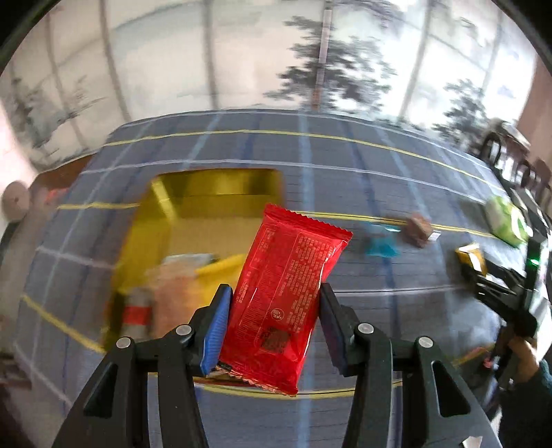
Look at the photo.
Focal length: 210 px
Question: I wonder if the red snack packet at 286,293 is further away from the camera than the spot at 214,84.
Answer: no

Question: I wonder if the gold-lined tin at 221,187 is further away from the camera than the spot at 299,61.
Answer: no

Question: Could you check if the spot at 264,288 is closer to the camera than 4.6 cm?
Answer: no

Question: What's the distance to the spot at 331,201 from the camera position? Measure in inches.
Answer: 11.6 in

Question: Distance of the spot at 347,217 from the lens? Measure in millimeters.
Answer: 279 mm

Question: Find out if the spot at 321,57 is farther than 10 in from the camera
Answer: yes

